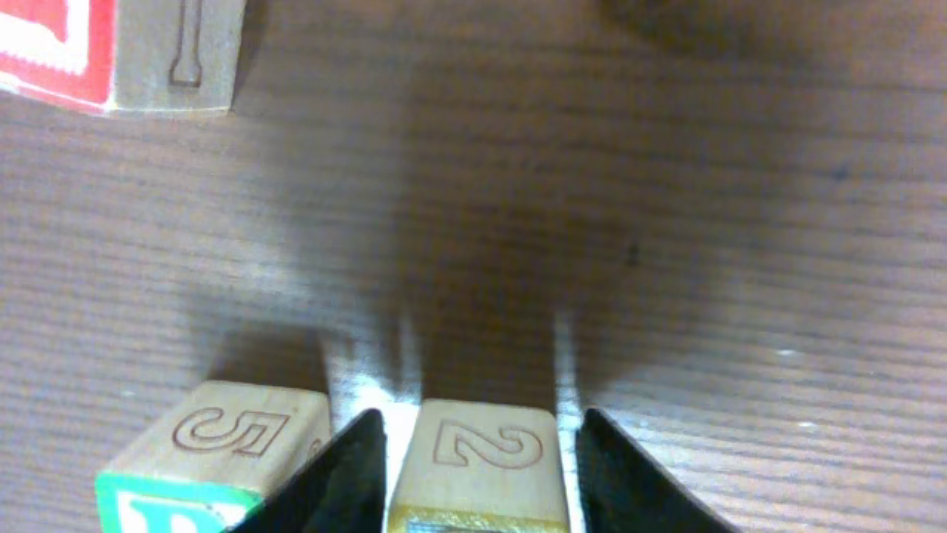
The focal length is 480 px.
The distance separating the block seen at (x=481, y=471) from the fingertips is 1.1 centimeters.
